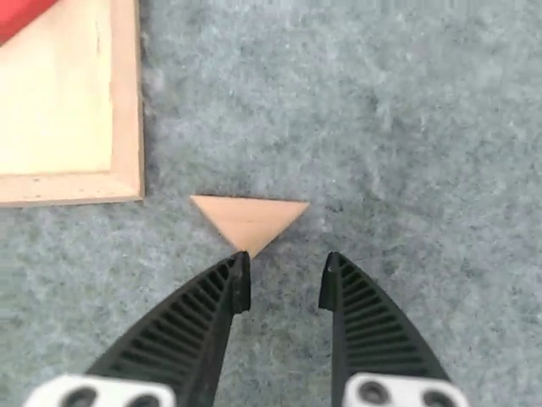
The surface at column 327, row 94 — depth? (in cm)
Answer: 17.8 centimeters
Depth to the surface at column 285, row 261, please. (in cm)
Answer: 15.9 centimeters
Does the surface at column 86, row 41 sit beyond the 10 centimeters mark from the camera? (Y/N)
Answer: Y
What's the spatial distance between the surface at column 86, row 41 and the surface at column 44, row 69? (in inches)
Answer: 0.8 inches
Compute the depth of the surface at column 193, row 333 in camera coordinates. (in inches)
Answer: 3.7 inches
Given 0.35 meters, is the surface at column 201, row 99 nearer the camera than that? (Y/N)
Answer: Y
